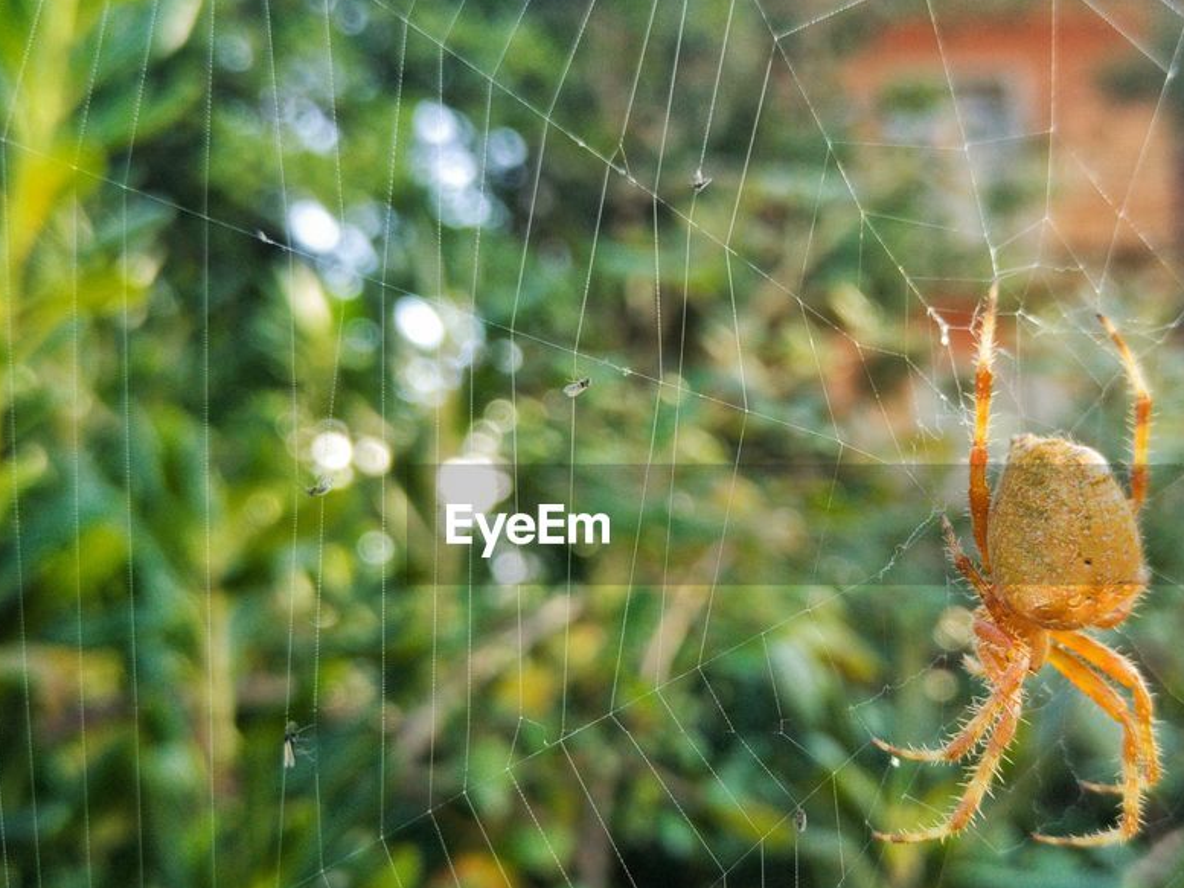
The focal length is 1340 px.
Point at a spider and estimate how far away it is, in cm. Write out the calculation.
Position in the image: (1052, 597)
Endpoints: (997, 288), (1043, 843)
Size in the image = sqrt((1043 - 997)^2 + (843 - 288)^2) = 557 px
Real size: about 3.4 cm
Distance = focal length * real size / size in the image = 1340 * 3.4 / 557 = 8.2 cm
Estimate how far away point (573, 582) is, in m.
0.107
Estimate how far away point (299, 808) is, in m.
0.077
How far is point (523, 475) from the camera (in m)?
0.096
